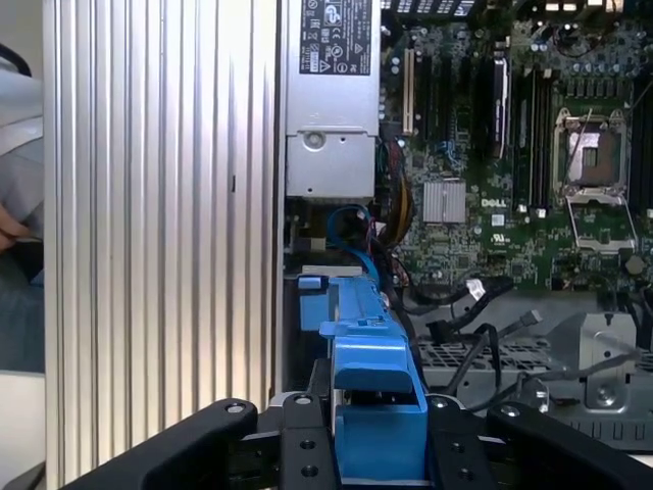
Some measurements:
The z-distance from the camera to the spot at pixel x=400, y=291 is 17.1 inches.
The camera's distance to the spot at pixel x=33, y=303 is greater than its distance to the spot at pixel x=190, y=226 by 11.2 inches.
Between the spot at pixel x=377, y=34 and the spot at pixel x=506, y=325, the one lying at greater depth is the spot at pixel x=506, y=325.
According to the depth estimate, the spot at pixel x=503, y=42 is 14.2 inches from the camera.
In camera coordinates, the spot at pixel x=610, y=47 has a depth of 16.3 inches.
